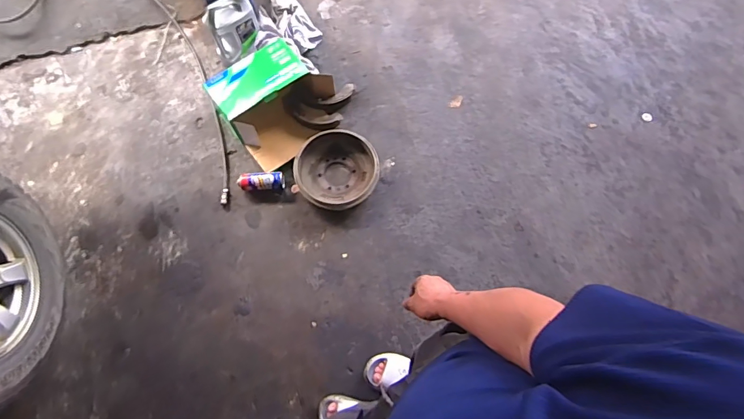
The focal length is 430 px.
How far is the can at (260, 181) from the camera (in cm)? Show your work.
Edges: (236, 181), (285, 181)
Real size: about 19.2 cm
Size in pixels = 285 - 236 = 49 px
Depth = focal length * real size / size in pixels = 430 * 19.2 / 49 = 168.5 cm
